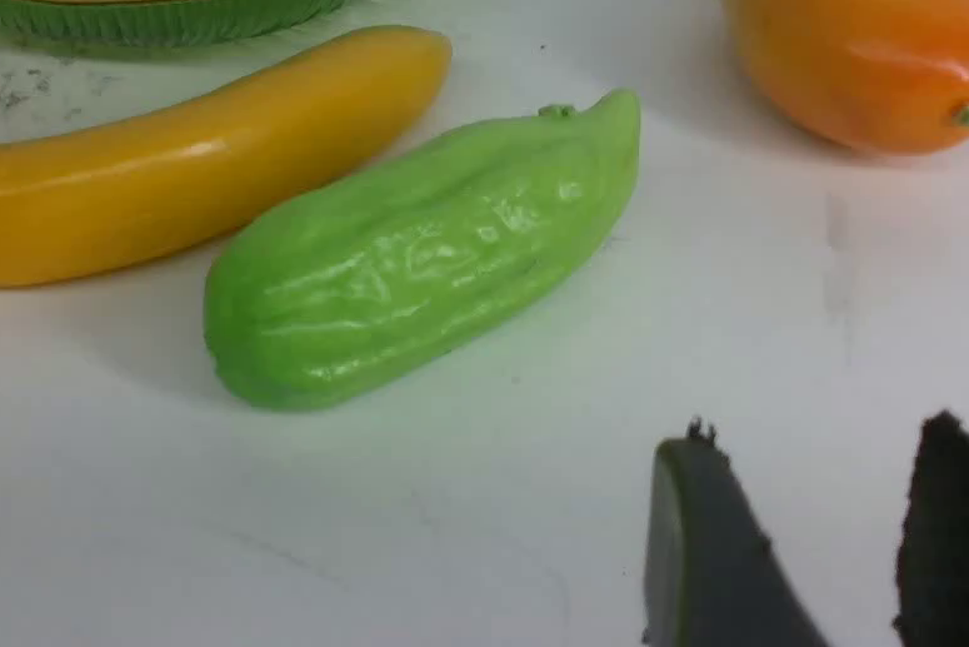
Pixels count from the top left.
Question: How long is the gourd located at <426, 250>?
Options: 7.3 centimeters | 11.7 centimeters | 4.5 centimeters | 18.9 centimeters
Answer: 11.7 centimeters

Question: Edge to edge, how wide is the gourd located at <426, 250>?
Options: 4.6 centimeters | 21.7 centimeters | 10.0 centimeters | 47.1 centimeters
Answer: 4.6 centimeters

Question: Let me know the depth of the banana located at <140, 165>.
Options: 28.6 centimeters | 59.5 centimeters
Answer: 28.6 centimeters

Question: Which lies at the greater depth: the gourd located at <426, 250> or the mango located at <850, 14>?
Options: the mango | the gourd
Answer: the mango

